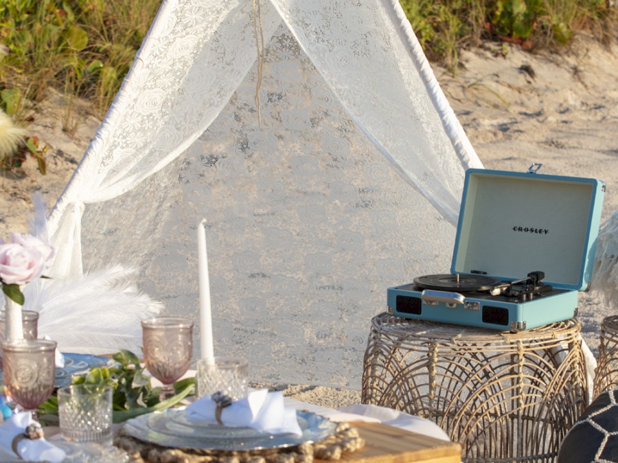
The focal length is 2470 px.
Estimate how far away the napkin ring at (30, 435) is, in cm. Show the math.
Edge pixels: (40, 425), (13, 452)
True size ~ 6.1 cm
Apparent size = sqrt((40 - 13)**2 + (452 - 425)**2) = 38 px
Distance = focal length * true size / apparent size = 2470 * 6.1 / 38 = 396.5 cm
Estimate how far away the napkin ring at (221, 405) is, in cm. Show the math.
Edge pixels: (218, 391), (223, 424)
True size ~ 5.6 cm
Apparent size = sqrt((223 - 218)**2 + (424 - 391)**2) = 33 px
Distance = focal length * true size / apparent size = 2470 * 5.6 / 33 = 419.2 cm
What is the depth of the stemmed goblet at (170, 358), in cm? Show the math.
Edge pixels: (166, 317), (166, 390)
True size ~ 12.4 cm
Apparent size = 390 - 317 = 73 px
Distance = focal length * true size / apparent size = 2470 * 12.4 / 73 = 419.6 cm
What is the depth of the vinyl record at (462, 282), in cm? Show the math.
Edge pixels: (412, 282), (501, 282)
True size ~ 17.7 cm
Apparent size = 501 - 412 = 89 px
Distance = focal length * true size / apparent size = 2470 * 17.7 / 89 = 491.2 cm
